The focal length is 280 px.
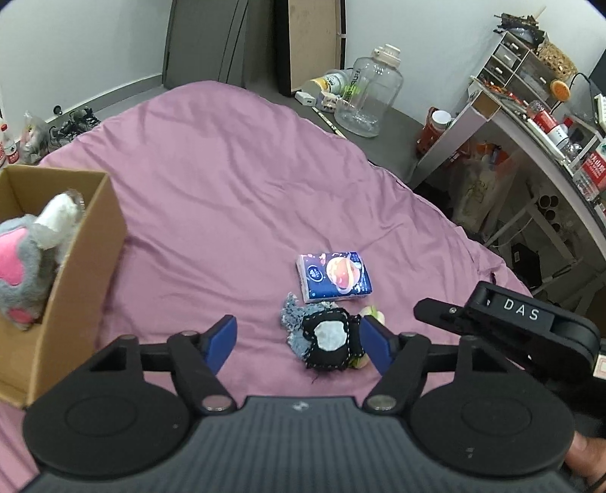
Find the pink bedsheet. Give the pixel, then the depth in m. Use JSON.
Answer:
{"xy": [227, 182], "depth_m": 0.354}

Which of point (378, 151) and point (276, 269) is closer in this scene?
point (276, 269)

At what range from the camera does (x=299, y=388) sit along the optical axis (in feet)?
0.754

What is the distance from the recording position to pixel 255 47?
1.740ft

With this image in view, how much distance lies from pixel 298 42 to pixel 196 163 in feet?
1.601

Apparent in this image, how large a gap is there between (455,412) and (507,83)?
80.7cm

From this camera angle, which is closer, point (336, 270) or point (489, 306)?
point (489, 306)

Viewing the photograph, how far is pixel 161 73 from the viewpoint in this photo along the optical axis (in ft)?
4.043

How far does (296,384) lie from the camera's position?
0.231 metres

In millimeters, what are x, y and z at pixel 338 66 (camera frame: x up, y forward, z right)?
(623, 791, 130)

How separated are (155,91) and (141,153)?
1.308 m

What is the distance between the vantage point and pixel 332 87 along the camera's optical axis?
66.3 centimetres

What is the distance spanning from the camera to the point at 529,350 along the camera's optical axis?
10.5 centimetres

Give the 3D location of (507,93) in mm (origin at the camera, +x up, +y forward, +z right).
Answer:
(410, 491, 538)

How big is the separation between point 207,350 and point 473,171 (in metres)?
0.833

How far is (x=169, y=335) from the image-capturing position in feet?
0.744

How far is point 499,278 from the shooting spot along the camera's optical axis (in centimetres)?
40.7

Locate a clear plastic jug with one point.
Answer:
[371,95]

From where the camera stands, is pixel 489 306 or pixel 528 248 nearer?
pixel 489 306

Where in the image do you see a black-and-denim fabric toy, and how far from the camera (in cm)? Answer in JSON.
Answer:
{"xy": [326, 339], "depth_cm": 23.5}

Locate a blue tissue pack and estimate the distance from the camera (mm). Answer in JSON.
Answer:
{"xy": [333, 276], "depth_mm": 296}

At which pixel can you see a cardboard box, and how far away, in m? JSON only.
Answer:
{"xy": [72, 273], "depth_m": 0.153}

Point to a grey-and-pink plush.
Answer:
(23, 273)
